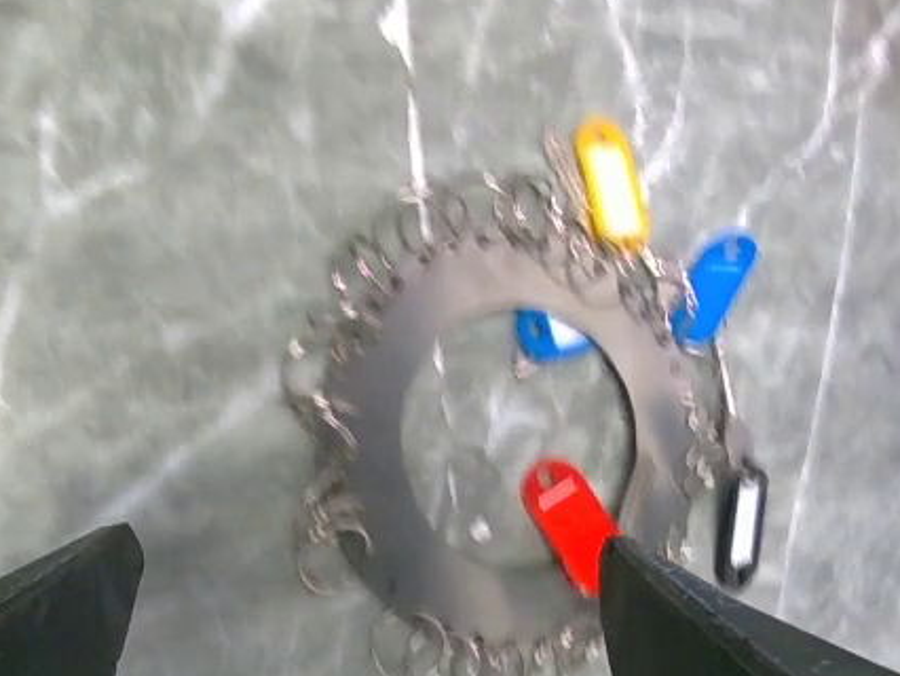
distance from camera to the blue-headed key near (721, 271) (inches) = 11.0
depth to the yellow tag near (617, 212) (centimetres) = 29.0
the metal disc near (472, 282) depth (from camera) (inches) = 10.5
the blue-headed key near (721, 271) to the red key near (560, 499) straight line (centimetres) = 9.6
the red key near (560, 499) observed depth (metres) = 0.272
